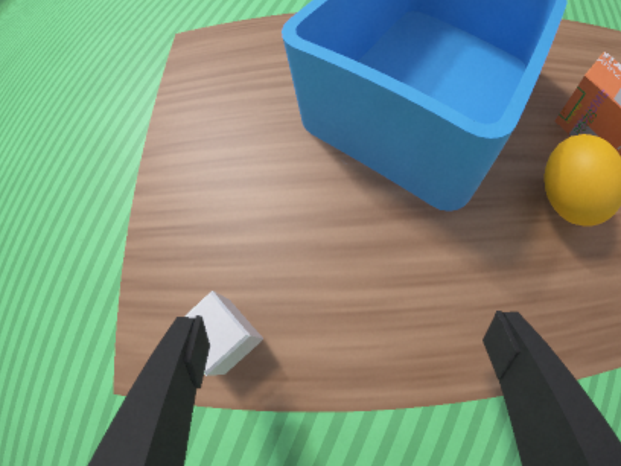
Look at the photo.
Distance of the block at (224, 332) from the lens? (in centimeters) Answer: 13.8
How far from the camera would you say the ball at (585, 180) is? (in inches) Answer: 5.0
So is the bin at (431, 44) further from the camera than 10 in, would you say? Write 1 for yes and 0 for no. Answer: 0
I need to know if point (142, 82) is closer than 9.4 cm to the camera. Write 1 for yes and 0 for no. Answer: 0
